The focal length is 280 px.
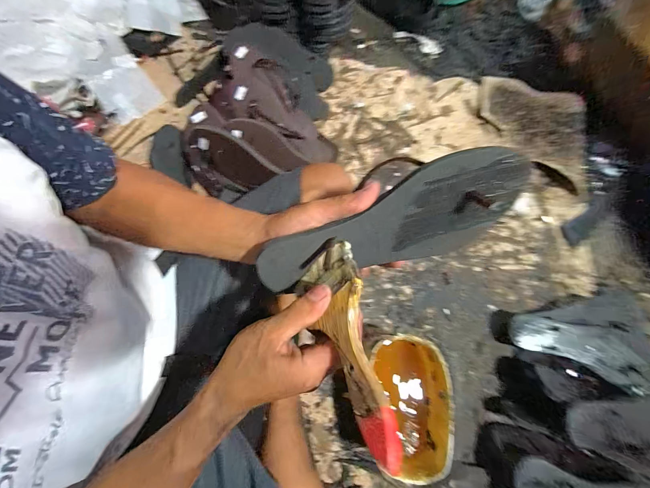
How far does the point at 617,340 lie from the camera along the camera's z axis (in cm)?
52.0

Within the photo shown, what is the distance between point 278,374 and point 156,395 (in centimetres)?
22.3

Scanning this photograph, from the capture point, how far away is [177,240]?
12.09 inches

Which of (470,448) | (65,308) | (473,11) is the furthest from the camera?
(473,11)

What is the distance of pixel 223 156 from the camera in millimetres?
514

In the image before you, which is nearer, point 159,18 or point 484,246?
point 484,246

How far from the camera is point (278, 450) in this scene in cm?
39.6

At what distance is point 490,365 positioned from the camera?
56.2 cm

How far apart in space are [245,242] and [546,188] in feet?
2.465

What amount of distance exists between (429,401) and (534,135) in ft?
2.246

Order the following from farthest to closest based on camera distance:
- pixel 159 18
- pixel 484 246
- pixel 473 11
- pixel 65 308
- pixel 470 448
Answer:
pixel 473 11, pixel 159 18, pixel 484 246, pixel 470 448, pixel 65 308

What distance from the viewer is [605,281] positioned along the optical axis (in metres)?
0.637

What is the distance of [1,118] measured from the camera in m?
0.195

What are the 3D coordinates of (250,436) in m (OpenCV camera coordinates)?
(-0.109, 0.281, 0.415)

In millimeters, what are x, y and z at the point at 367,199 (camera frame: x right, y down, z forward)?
(37, -38, 248)

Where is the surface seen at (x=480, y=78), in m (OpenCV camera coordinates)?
(0.425, -0.453, 0.779)

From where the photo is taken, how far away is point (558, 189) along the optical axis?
689mm

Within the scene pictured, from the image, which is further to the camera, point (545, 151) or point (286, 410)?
point (545, 151)

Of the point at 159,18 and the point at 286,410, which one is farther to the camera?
the point at 159,18

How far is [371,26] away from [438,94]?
0.305m

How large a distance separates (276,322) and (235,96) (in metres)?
0.522

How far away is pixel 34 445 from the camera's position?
0.614ft

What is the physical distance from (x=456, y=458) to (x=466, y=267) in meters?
0.358
